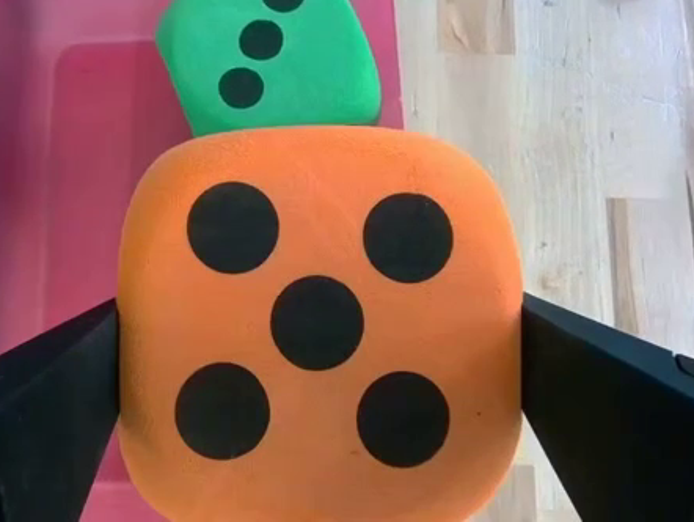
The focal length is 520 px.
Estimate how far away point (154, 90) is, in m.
0.281
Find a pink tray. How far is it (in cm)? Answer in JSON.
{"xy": [69, 115], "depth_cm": 27.8}
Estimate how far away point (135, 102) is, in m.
0.280
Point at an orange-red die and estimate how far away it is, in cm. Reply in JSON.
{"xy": [321, 294], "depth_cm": 9.7}
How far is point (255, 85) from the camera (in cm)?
19.3
